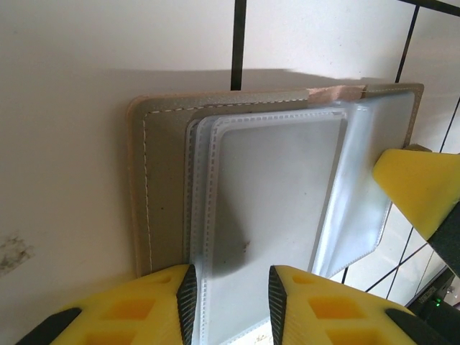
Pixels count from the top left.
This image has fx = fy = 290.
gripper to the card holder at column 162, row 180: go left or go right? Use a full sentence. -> With the gripper as reference, the card holder at column 162, row 180 sits to the left.
